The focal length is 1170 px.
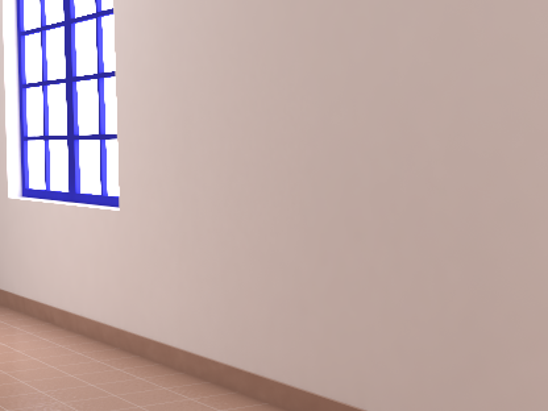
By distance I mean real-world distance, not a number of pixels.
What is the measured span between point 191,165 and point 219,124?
0.32m

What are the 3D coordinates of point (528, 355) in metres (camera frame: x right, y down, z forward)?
(0.74, 0.43, 3.56)

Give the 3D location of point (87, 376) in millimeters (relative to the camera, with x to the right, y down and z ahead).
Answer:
(-855, 781, 5360)

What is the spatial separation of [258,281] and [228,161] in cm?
54

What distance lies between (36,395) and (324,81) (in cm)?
186

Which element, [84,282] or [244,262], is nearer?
[244,262]

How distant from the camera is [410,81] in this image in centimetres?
393

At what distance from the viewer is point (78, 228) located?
21.1 ft

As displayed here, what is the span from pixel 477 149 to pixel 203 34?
180cm

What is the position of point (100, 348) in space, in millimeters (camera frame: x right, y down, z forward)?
(-894, 737, 6031)

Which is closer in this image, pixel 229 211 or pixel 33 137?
pixel 229 211

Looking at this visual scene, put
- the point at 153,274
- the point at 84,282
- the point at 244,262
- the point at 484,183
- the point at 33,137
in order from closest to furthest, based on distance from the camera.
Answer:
1. the point at 484,183
2. the point at 244,262
3. the point at 153,274
4. the point at 84,282
5. the point at 33,137

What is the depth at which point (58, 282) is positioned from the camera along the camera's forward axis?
6734mm

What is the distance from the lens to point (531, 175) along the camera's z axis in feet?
11.5

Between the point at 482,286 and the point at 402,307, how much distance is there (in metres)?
0.41

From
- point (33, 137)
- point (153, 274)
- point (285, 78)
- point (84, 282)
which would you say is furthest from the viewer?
point (33, 137)

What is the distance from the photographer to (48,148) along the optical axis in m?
7.08

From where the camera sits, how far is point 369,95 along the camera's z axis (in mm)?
4129

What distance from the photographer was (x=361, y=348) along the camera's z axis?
4264 mm

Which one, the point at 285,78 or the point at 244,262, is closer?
the point at 285,78

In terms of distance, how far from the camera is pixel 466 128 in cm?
372

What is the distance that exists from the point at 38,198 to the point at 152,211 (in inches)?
70.6

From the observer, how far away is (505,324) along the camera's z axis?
3639 millimetres
